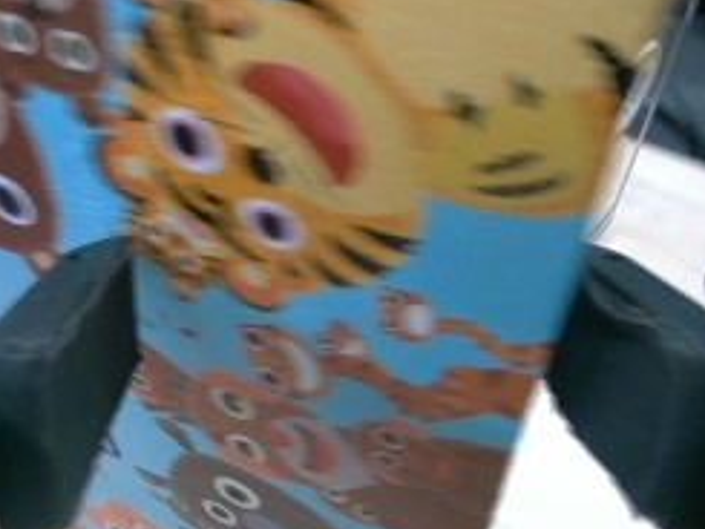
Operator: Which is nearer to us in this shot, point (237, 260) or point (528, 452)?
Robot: point (237, 260)
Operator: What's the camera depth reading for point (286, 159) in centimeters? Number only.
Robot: 7.5
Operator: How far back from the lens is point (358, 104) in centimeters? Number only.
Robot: 6.7
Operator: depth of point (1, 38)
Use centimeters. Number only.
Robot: 7.9
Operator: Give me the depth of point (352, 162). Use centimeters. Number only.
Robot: 7.2
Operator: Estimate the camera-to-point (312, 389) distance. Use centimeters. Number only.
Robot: 9.9
